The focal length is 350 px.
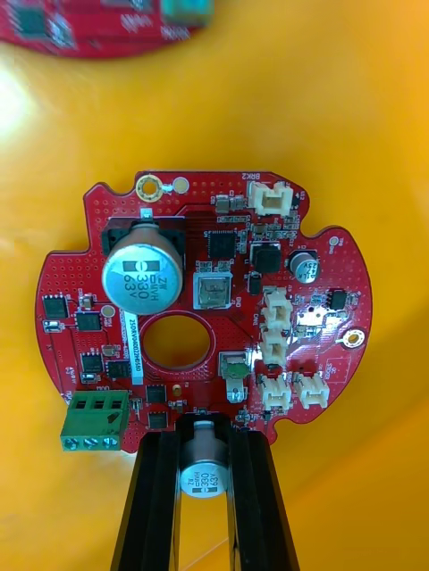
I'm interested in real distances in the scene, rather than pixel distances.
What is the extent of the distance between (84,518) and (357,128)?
16.3 cm

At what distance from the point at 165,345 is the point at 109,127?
0.063m

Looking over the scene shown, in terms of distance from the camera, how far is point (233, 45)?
8.7cm

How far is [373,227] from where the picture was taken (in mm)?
114

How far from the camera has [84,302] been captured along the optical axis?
9.5 cm

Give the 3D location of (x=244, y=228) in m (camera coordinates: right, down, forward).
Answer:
(0.010, -0.013, 0.092)

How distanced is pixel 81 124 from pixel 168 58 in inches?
1.04

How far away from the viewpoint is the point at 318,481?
0.485 feet

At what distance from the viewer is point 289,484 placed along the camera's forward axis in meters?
0.146

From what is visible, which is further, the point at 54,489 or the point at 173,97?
the point at 54,489

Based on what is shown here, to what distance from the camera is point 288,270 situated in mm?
97

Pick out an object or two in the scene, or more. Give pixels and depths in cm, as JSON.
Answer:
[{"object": "capacitor", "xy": [204, 477], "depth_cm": 9.6}, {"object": "circuit board", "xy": [201, 312], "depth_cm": 10.0}]

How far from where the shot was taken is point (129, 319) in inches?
3.84

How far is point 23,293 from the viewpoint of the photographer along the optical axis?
0.316 feet

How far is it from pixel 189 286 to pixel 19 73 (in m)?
0.064

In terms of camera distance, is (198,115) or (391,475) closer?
(198,115)

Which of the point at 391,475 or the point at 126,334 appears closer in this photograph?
the point at 126,334

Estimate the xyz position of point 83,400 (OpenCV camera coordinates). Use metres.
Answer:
(-0.035, 0.036, 0.101)
